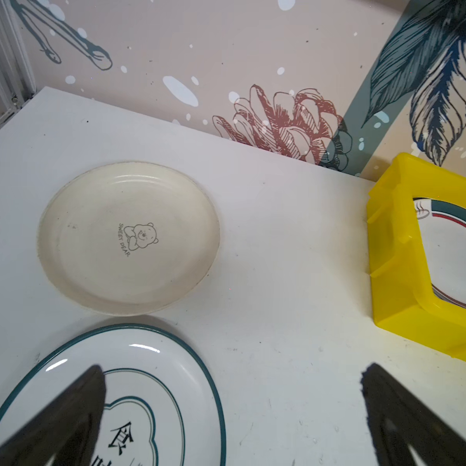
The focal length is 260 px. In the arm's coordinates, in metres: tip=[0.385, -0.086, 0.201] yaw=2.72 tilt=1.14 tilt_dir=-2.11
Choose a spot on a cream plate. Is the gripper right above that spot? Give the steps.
Cream plate: at (129, 224)
Where the gripper would land: (179, 420)
Error right in the picture ≈ -0.085 m
Error up in the picture ≈ 0.193 m
Picture right, in the arm's axes = (cos(yaw), sin(yaw)) = (cos(2.72), sin(2.72)) = (-0.912, 0.409)
Picture up, in the arm's axes = (-sin(yaw), cos(yaw)) = (-0.409, -0.912)
Move = error right * picture right + error up * picture up = -0.085 * (-0.912, 0.409) + 0.193 * (-0.409, -0.912) = (-0.001, -0.211) m
Goal = tip + move = (0.385, -0.086) + (-0.001, -0.211) = (0.384, -0.297) m
Length of the move = sqrt((-0.001)^2 + (-0.211)^2) = 0.211 m
Lined up (within 0.02 m)? 0.211 >= 0.02, so no
